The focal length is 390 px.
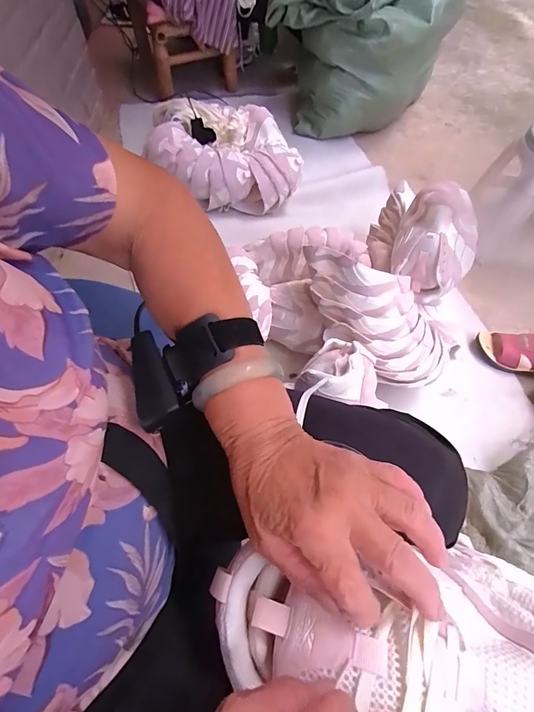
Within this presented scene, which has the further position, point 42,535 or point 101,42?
point 101,42

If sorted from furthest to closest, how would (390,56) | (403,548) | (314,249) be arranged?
1. (390,56)
2. (314,249)
3. (403,548)

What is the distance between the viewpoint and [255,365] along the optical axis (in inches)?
10.47

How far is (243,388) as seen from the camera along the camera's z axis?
0.26 metres

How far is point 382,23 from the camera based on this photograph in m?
0.96

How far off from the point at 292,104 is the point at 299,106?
1.23 inches

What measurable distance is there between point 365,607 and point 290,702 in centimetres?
5.6

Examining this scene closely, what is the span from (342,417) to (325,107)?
1.22 meters

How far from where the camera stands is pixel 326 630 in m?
0.24

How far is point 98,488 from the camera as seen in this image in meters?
0.27

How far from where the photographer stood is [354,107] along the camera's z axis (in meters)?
1.17

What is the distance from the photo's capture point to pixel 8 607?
0.20 metres

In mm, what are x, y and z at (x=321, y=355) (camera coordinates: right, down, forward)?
(94, -4, 667)

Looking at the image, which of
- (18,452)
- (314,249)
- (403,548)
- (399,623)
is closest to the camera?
(18,452)

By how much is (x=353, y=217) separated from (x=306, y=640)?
109.2cm

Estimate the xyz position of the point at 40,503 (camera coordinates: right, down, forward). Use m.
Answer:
(-0.112, 0.072, 0.205)

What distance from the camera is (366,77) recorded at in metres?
1.08

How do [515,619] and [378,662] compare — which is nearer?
[378,662]

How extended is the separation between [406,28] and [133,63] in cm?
103.1

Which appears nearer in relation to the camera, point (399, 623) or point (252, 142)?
point (399, 623)

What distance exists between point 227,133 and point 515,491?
3.483 ft

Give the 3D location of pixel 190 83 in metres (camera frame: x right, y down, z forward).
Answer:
(-0.293, -1.044, 1.405)

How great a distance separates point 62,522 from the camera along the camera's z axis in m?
0.23
